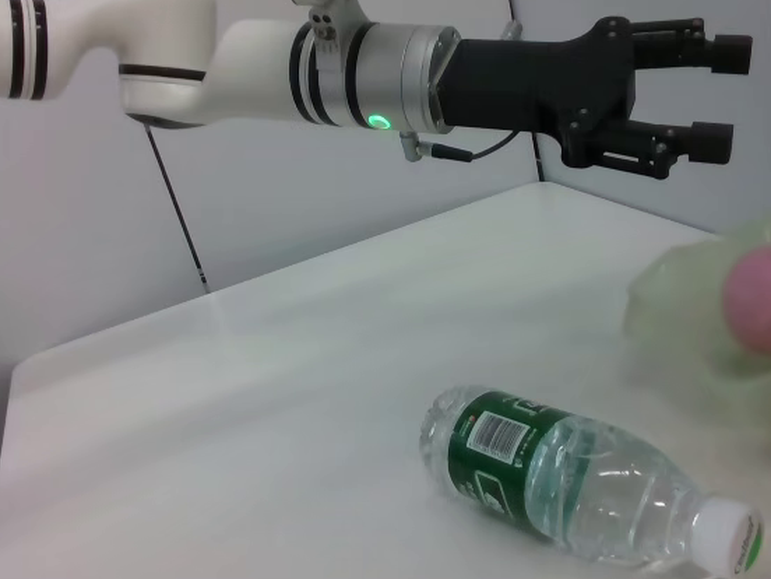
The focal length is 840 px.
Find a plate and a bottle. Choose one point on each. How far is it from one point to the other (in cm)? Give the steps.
Plate: pixel (683, 301), depth ≈ 56.5 cm
Bottle: pixel (578, 490), depth ≈ 39.3 cm
Offset across the image ≈ 13.0 cm
Depth offset = 56.5 - 39.3 = 17.2 cm
Total distance = sqrt(offset across the image^2 + depth offset^2) = sqrt(13.0^2 + 17.2^2) = 21.6 cm
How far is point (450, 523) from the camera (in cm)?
46.2
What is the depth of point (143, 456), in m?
0.608
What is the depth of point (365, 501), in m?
0.499
